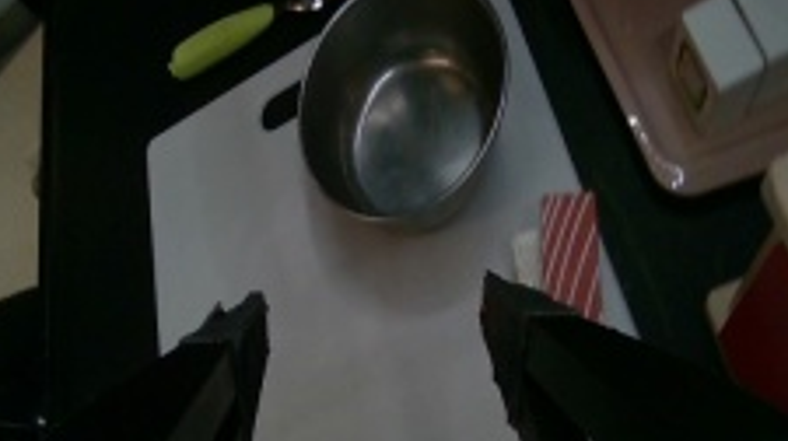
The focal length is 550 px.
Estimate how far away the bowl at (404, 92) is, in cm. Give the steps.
Actual size ~ 12.0 cm
Opposite edges: (309, 62), (498, 125)
Size in the image = sqrt((498 - 309)**2 + (125 - 62)**2) = 199 px
Distance from the camera = focal length * actual size / size in the image = 550 * 12.0 / 199 = 33.2 cm
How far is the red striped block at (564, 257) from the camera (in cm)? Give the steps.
Actual size ~ 2.4 cm
Opposite edges: (545, 258), (597, 256)
Size in the image = sqrt((597 - 545)**2 + (258 - 256)**2) = 52 px
Distance from the camera = focal length * actual size / size in the image = 550 * 2.4 / 52 = 25.4 cm
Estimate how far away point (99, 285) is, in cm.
41.0
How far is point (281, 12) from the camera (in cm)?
43.0
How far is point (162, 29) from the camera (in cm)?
47.7
